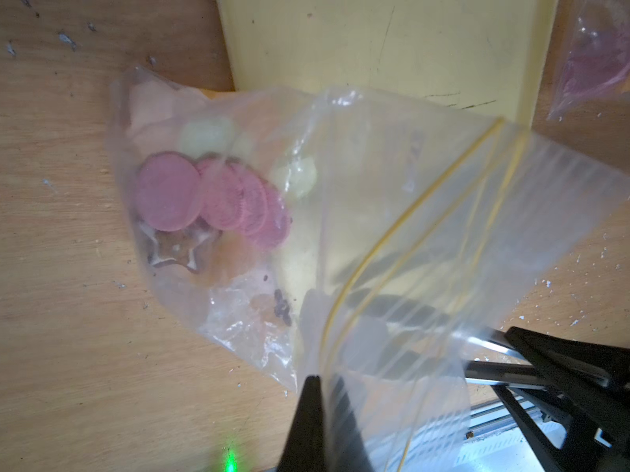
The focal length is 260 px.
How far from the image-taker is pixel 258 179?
172 mm

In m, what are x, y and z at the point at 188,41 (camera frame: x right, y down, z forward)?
(-0.069, -0.099, 0.146)

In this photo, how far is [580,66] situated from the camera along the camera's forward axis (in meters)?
0.22

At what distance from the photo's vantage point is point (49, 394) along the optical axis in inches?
8.07

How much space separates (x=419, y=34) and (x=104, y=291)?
0.885 ft

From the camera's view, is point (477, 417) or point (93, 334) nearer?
point (93, 334)

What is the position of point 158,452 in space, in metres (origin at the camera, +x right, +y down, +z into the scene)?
(-0.154, 0.200, 0.260)

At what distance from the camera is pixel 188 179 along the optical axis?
155mm

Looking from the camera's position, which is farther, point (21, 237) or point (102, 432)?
point (102, 432)

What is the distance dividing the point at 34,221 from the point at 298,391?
24.2cm

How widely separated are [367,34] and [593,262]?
40.2 cm

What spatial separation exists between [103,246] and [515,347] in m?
0.31

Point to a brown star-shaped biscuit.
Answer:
[177,249]

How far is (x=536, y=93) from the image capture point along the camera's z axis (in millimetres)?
215

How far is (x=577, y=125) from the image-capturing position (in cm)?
24.2

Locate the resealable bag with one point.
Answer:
(382,228)

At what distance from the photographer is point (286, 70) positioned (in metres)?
0.16

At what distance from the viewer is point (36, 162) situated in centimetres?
15.0

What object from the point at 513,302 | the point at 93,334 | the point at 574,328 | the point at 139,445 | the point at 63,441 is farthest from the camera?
the point at 574,328
